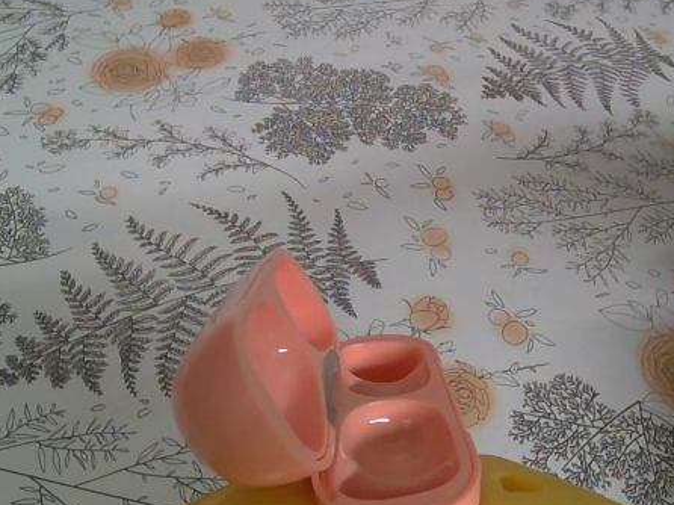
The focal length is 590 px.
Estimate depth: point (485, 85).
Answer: roughly 36.2 centimeters
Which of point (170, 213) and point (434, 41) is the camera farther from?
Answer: point (434, 41)
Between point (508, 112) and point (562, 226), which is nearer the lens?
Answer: point (562, 226)
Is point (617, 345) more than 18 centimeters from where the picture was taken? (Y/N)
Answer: Y
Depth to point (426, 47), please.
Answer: roughly 38.2 centimeters
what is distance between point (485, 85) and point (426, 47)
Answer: roughly 4.9 centimeters
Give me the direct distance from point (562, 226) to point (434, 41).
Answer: roughly 16.2 centimeters
